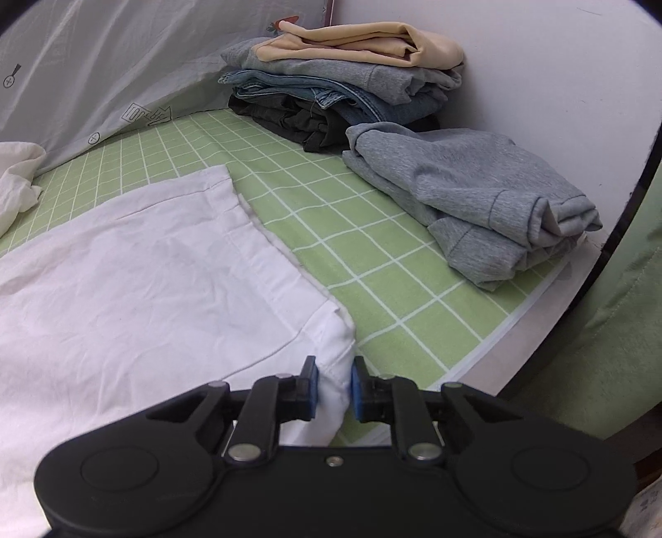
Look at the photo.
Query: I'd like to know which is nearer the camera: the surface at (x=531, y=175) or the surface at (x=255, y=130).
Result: the surface at (x=531, y=175)
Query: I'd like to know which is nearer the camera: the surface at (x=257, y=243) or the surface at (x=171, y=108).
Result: the surface at (x=257, y=243)
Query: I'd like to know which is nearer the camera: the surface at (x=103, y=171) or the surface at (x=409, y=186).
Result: the surface at (x=409, y=186)
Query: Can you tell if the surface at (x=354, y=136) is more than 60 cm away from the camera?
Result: no
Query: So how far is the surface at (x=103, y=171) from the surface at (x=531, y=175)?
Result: roughly 56.5 cm
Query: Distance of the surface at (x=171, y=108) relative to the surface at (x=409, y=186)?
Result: roughly 53.7 cm
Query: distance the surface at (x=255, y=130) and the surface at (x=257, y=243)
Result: roughly 30.8 cm
